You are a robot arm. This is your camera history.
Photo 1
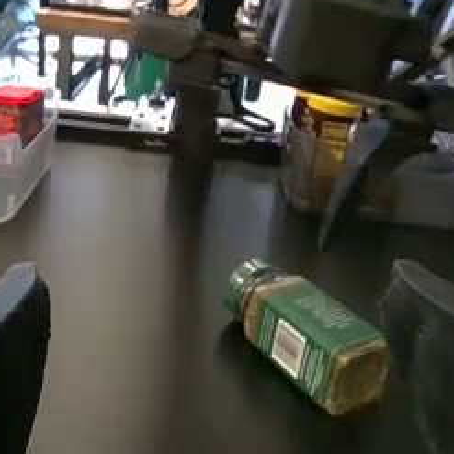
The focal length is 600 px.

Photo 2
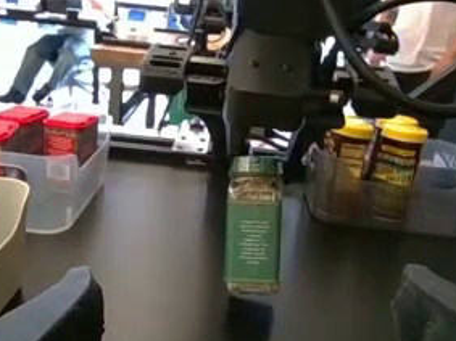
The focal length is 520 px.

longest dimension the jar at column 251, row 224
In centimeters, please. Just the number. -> 10.4
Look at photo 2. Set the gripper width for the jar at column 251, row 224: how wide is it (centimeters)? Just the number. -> 4.0
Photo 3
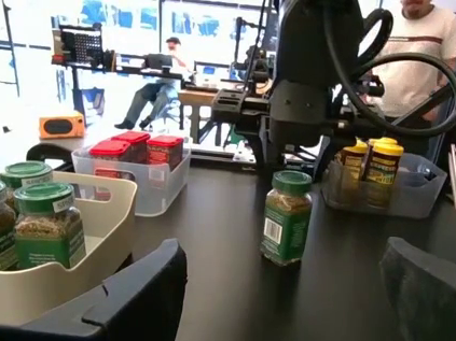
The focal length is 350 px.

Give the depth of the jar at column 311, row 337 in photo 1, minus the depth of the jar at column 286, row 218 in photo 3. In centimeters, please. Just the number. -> -6.8
